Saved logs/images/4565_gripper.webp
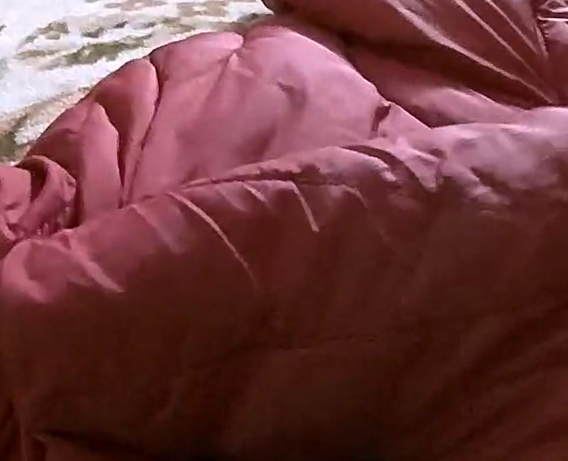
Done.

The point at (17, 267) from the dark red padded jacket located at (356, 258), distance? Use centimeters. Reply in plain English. The 3D distance between the point at (17, 267) and the dark red padded jacket located at (356, 258) comes to 7 cm.
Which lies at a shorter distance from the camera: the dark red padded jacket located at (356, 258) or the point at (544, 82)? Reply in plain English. Between the point at (544, 82) and the dark red padded jacket located at (356, 258), the nearer to the camera turns out to be the dark red padded jacket located at (356, 258).
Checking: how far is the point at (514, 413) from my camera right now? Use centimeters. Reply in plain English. From where the picture was taken, the point at (514, 413) is about 10 cm away.
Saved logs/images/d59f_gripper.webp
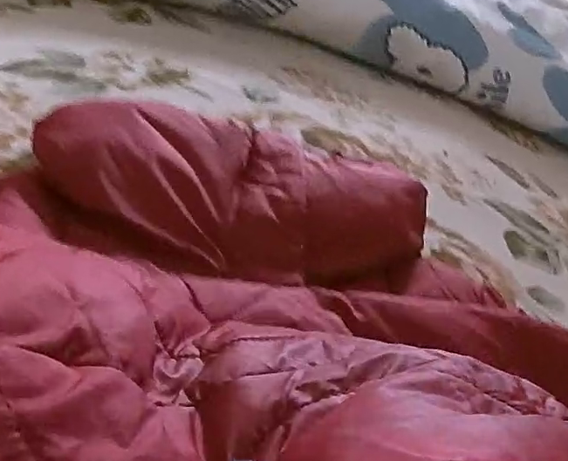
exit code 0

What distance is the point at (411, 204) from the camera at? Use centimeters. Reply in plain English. From the lens, the point at (411, 204) is about 36 cm away.
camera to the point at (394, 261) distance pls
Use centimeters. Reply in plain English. Seen from the camera, the point at (394, 261) lies at a depth of 34 cm.
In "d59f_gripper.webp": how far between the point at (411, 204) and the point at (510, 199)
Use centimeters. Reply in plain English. The actual distance between the point at (411, 204) and the point at (510, 199) is close to 30 cm.
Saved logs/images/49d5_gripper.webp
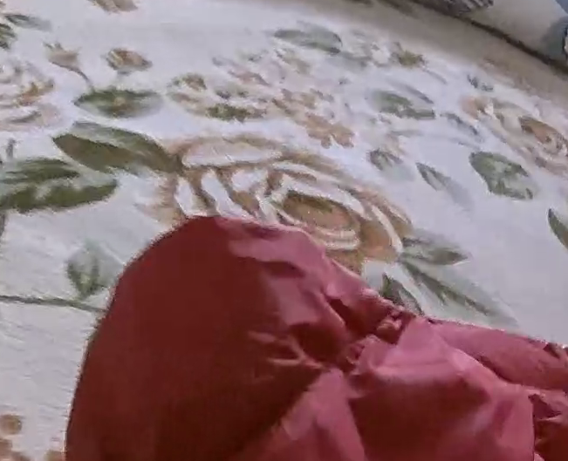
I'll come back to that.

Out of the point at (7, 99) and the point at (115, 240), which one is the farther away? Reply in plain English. Between the point at (7, 99) and the point at (115, 240), the object deeper in the scene is the point at (7, 99).
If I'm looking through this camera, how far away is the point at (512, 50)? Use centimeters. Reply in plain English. Along the camera's viewing axis, the point at (512, 50) is 74 cm out.
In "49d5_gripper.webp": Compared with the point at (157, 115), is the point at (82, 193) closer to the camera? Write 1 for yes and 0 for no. 1
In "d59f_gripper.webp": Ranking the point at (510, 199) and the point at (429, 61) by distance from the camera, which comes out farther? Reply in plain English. When the point at (510, 199) and the point at (429, 61) are compared by camera distance, the farther is the point at (429, 61).
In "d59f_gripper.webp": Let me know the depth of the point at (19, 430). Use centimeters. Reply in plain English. Relative to the camera, the point at (19, 430) sits at a depth of 13 cm.
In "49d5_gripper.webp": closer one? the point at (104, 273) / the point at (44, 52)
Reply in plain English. Comparing the point at (104, 273) and the point at (44, 52), the smaller distance from the camera belongs to the point at (104, 273).
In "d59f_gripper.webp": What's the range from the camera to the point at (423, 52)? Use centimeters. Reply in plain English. The picture puts the point at (423, 52) at a depth of 74 cm.
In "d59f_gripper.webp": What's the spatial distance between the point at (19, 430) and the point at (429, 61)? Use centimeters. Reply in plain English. From the point at (19, 430) to the point at (429, 61) it is 75 cm.
